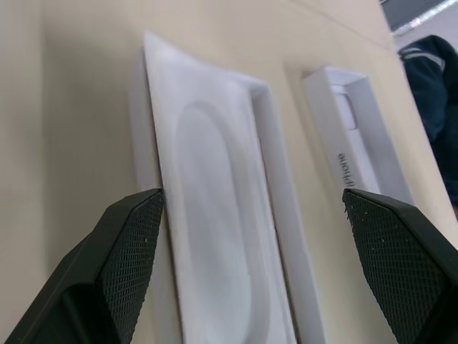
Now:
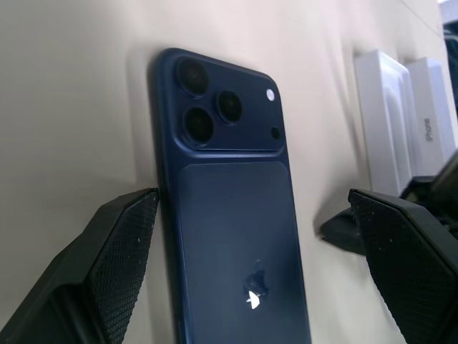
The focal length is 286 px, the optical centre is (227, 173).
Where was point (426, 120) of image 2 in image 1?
[341, 155]
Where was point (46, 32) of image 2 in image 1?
out of view
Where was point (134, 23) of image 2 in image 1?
out of view
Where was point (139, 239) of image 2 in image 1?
on the gripper
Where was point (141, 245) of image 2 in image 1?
on the gripper
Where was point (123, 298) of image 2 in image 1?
on the gripper
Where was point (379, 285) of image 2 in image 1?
on the gripper
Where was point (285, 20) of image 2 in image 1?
out of view
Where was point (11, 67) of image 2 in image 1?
out of view
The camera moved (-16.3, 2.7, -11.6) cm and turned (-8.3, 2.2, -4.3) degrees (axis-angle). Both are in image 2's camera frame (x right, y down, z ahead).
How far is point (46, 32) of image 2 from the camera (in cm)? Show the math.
Match in image 1: out of view, so can't triangulate
Estimated depth ≈ 8.7 cm
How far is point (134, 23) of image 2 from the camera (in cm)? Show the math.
Match in image 1: out of view, so can't triangulate
Estimated depth ≈ 10.6 cm
